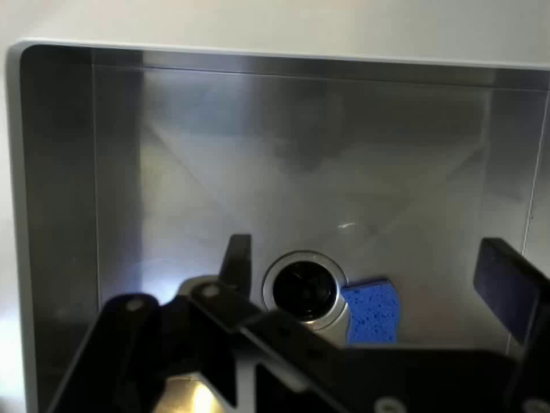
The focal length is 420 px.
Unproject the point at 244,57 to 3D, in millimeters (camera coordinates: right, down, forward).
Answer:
(-34, -166, 469)

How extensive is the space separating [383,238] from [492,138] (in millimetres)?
185

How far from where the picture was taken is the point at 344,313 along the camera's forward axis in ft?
1.890

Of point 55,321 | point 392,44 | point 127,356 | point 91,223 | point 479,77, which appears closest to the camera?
point 127,356

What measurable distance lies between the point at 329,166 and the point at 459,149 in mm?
165

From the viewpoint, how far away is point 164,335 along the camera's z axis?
0.110 meters

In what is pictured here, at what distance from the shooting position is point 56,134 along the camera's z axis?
44.6 cm

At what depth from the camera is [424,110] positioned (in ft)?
1.713

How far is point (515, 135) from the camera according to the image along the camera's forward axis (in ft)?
1.709

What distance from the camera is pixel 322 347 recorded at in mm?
88

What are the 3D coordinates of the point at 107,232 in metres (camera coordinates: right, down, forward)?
(-0.220, 0.034, 0.560)

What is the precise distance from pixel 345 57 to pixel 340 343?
1.284ft

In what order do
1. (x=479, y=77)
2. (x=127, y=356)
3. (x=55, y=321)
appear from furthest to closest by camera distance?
(x=479, y=77) → (x=55, y=321) → (x=127, y=356)

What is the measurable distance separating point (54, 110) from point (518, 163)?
54.3 centimetres

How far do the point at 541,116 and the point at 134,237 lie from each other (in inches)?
21.21

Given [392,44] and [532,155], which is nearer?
[392,44]

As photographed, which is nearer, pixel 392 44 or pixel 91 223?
pixel 392 44

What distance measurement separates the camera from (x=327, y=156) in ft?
1.758

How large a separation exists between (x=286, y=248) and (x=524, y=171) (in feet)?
1.047

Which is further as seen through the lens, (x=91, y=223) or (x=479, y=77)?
(x=91, y=223)

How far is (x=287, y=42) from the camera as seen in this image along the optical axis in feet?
1.155

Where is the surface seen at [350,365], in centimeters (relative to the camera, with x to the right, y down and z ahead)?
(1.4, 3.0, 7.9)

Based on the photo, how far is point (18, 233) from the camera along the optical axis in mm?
394
